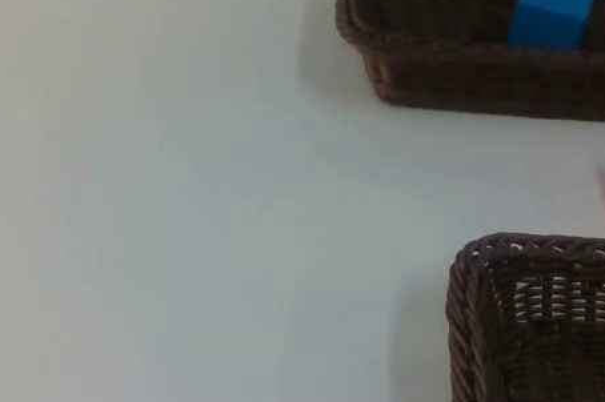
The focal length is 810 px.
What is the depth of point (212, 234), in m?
0.528
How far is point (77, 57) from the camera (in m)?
0.650
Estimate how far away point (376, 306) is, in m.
0.491
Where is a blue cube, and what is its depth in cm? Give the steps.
Position in the image: (552, 9)
Opposite edges: (517, 2), (586, 22)
Size in the image = √((586 - 517)² + (22 - 2)²) = 72 px
True size ≈ 4.9 cm
Depth = focal length × true size / size in the image = 810 × 4.9 / 72 = 55.1 cm
